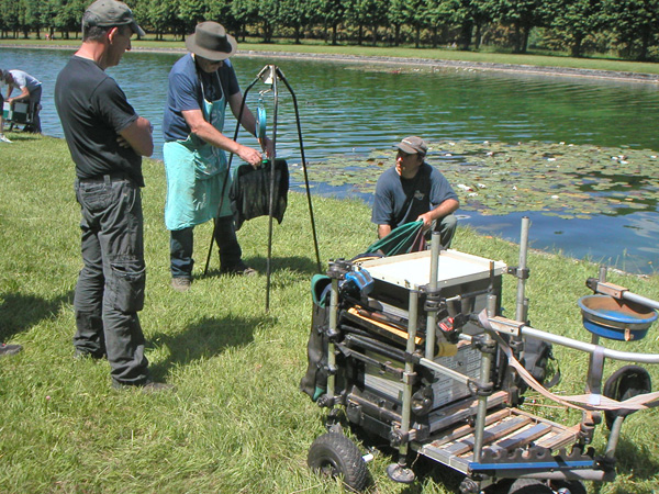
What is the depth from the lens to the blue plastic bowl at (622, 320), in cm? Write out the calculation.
Opposite edges: (578, 300), (655, 320)
Real size parallel to the image plane ≈ 31.4 cm
Size in pixels = √((655 − 578)² + (320 − 300)²) = 80 px
Focal length ≈ 680 px
Distance from the camera = focal length × real size / size in pixels = 680 × 31.4 / 80 = 266.9 cm
